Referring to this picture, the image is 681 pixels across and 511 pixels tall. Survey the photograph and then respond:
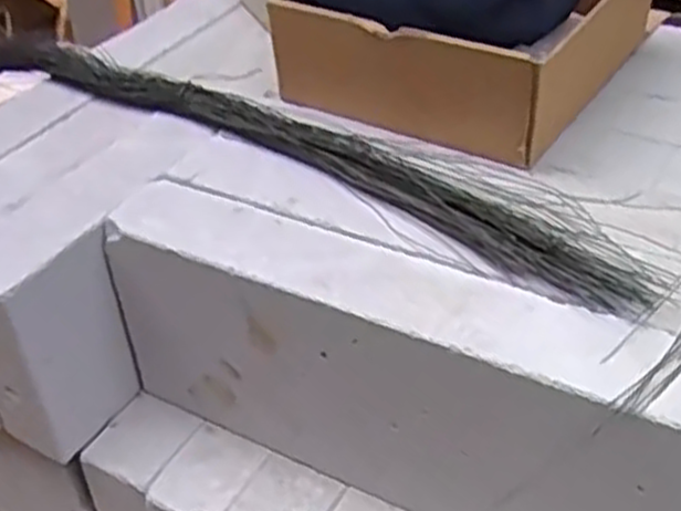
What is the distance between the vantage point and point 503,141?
688 millimetres

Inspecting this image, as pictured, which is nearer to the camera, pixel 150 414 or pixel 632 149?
pixel 632 149

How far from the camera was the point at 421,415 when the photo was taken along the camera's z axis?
618 mm

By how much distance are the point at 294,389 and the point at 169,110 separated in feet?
0.950

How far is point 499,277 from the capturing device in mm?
615

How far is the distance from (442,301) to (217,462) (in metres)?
0.280

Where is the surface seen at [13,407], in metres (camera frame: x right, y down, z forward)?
(-0.278, 0.129, 0.751)

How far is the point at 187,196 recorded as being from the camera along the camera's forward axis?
2.329 feet

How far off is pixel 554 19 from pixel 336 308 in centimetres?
36.2

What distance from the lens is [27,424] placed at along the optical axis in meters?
0.753

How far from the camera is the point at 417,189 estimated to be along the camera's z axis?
66.5 centimetres

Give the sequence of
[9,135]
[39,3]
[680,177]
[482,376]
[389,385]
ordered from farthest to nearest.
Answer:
[39,3] → [9,135] → [680,177] → [389,385] → [482,376]

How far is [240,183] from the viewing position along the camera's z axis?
2.358 ft

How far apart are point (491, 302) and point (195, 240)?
0.226m

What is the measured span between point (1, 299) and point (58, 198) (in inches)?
4.45

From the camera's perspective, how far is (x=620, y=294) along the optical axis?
0.585 m

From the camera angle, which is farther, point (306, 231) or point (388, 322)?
point (306, 231)

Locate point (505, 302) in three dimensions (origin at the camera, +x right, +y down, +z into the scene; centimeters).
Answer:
(11.0, 3.1, 59.6)

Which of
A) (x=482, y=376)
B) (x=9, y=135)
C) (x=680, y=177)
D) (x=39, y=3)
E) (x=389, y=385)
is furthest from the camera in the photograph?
(x=39, y=3)

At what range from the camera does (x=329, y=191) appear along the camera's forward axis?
0.702 metres

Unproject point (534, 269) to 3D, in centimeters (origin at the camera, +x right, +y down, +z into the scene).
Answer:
(13.0, 0.9, 59.9)

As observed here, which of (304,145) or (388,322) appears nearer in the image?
(388,322)

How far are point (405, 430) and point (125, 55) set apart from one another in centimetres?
49.7
